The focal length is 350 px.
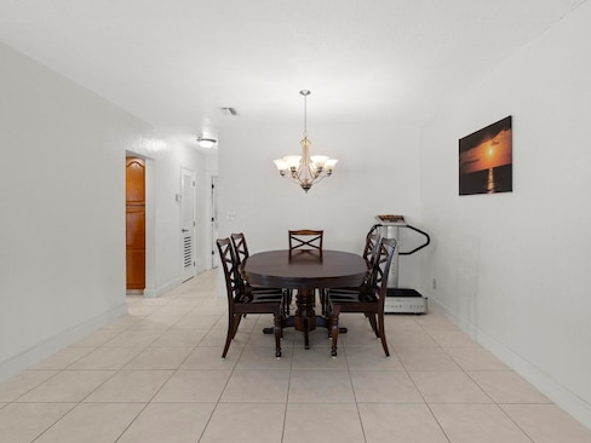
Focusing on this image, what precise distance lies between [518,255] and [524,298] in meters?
0.30

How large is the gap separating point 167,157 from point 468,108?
13.8 feet

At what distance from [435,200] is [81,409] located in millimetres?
3964

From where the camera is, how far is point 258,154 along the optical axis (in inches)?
195

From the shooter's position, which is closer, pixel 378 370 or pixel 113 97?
pixel 378 370

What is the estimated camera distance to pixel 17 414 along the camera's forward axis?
220 cm

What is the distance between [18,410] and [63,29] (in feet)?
8.00

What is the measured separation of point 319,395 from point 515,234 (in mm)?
1834

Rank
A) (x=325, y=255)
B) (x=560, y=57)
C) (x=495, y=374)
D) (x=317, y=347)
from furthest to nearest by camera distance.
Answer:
(x=325, y=255) → (x=317, y=347) → (x=495, y=374) → (x=560, y=57)

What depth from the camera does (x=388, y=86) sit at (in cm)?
328

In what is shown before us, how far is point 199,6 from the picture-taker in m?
2.00

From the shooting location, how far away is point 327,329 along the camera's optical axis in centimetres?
355

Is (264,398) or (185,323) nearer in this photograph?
(264,398)

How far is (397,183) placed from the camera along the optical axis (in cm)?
489

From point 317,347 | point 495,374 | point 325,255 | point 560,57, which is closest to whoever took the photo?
point 560,57

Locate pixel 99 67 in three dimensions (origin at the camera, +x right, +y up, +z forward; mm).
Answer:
(-1618, 1284, 2933)

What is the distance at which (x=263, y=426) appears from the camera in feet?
6.58

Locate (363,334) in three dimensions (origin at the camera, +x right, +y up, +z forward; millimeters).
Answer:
(681, -1114, 3439)

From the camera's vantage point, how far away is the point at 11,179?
8.74ft

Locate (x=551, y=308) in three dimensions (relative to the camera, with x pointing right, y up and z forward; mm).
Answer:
(1637, -551, 2178)

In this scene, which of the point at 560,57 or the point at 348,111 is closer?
the point at 560,57

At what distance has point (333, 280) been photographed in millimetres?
2658

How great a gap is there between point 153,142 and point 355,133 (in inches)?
112
